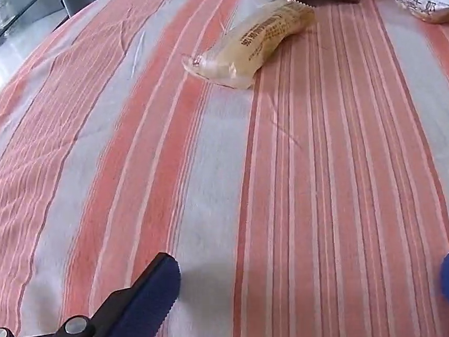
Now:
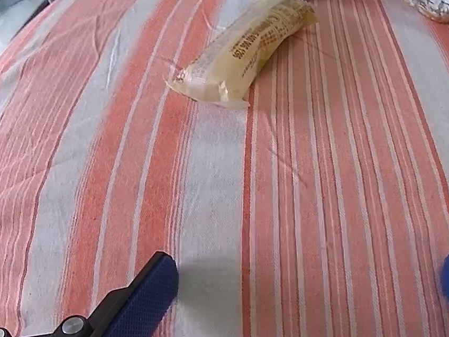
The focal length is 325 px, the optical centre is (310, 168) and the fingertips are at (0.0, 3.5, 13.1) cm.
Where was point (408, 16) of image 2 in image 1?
[401, 18]
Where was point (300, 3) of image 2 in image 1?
[302, 6]
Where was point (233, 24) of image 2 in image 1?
[243, 21]
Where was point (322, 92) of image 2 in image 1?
[319, 77]
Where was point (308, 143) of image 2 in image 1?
[304, 116]
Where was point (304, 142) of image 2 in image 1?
[302, 115]
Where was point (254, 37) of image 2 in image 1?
[260, 29]
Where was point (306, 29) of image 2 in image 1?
[308, 29]
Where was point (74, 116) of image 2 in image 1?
[101, 99]
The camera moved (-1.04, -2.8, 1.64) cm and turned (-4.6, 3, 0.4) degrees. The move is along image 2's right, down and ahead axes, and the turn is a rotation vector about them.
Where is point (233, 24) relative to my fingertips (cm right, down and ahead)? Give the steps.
Match in image 1: (243, 21)
Lens distortion: too large to triangulate
Depth by eye ≈ 14.9 cm
Right of the camera ≈ -3.9 cm
Down from the camera ≈ -7.3 cm
Offset = (right, down, depth) − fingertips = (-3.9, -7.3, 14.9) − (0.0, 3.5, 13.1) = (-3.9, -10.8, 1.8) cm
Would closing now pinch that exact spot? no
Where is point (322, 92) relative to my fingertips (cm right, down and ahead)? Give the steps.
Match in image 1: (319, 77)
Lens distortion: small
Without the rotation = (319, 77) rotated by (4.6, -3, -0.4) degrees = (301, 48)
Shift in y = 48 − 92 = -44 px
Pixels from centre = 48 − 168 = -120 px
Depth = (focal length × move down − pixels from centre × move ahead) ÷ shift = (325 × (-2.8) − (-120) × 1.64) ÷ (-44) = (-910 − (-196.8)) ÷ (-44) = -713.2 ÷ (-44) = 16.2 cm
Right of the camera = (x − centre x) × depth ÷ focal length = (322 − 310) × 16.2 ÷ 325 = 0.6 cm
Down from the camera = (y − centre y) × depth ÷ focal length = (92 − 168) × 16.2 ÷ 325 = -3.8 cm
Offset = (right, down, depth) − fingertips = (0.6, -3.8, 16.2) − (0.0, 3.5, 13.1) = (0.6, -7.3, 3.1) cm
Would closing now pinch that exact spot? no
